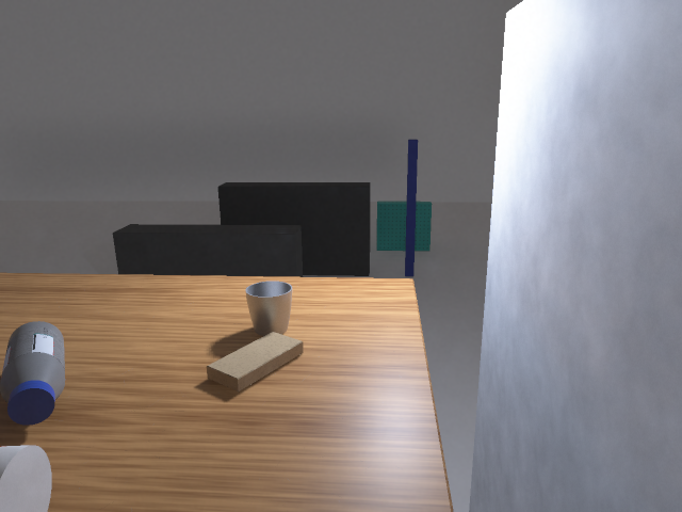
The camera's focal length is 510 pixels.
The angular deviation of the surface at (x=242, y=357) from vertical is 90 degrees.
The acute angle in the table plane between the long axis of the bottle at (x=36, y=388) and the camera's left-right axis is 62 degrees.
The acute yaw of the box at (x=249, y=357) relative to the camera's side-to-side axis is 54 degrees.
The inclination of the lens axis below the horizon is 17 degrees.
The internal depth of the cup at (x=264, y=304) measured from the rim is 44 millimetres.
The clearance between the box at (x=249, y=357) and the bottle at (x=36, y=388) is 112 millimetres.
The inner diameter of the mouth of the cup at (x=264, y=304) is 47 millimetres.
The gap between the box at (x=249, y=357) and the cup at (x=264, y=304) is 13 millimetres.
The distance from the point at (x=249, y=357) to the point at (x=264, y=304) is 70 millimetres.
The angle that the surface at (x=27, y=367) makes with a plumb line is 68 degrees.
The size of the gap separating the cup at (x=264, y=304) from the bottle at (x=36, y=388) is 173 millimetres.
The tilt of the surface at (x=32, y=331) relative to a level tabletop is 3 degrees.
